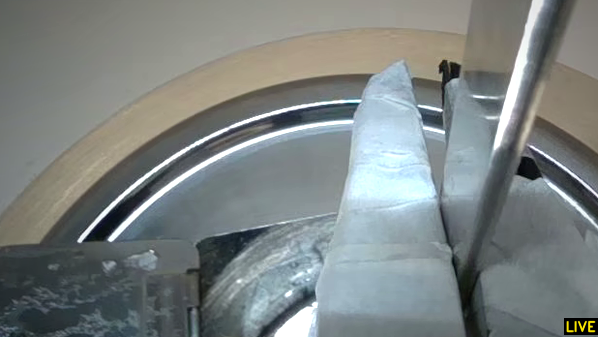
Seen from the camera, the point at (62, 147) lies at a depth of 26.8 centimeters.
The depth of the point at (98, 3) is 30.3 centimeters.
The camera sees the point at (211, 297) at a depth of 22.0 centimeters.
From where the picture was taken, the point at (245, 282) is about 21.8 centimeters away.
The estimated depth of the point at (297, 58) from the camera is 25.3 centimeters.
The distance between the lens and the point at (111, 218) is 23.5 centimeters.
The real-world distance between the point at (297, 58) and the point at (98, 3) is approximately 11.1 centimeters.
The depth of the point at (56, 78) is 28.6 centimeters.
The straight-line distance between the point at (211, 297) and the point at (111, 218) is 4.8 centimeters.
